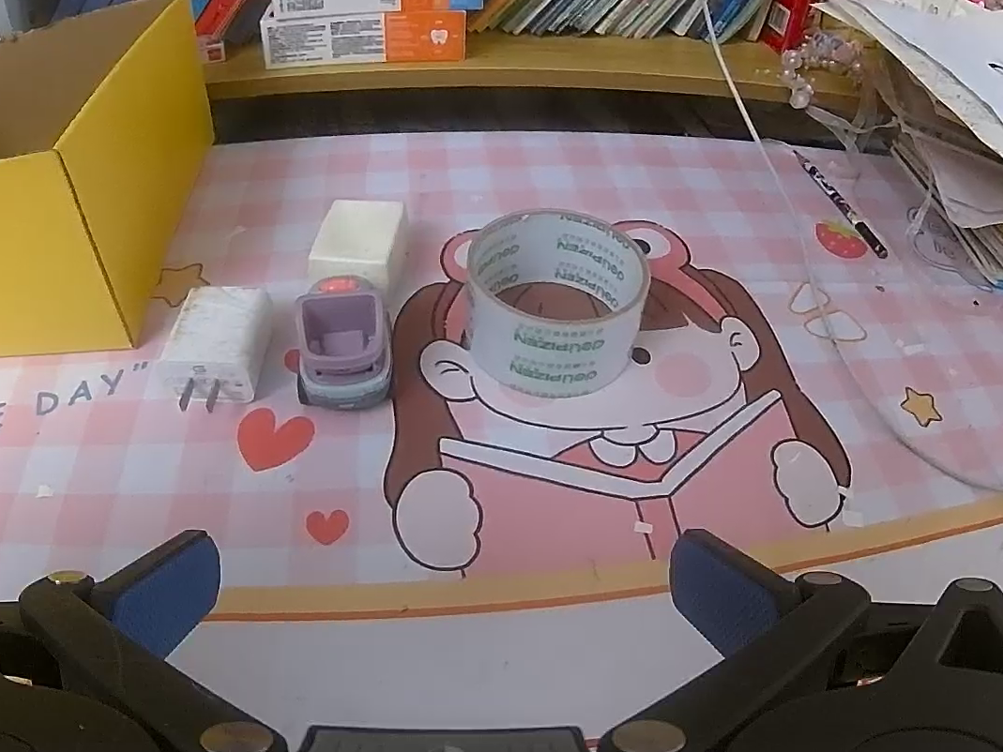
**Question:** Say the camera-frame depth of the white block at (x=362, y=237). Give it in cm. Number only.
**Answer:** 34.1

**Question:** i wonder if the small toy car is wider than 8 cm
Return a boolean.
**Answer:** False

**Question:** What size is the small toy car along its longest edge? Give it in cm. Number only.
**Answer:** 5.7

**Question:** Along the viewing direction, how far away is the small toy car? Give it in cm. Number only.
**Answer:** 28.8

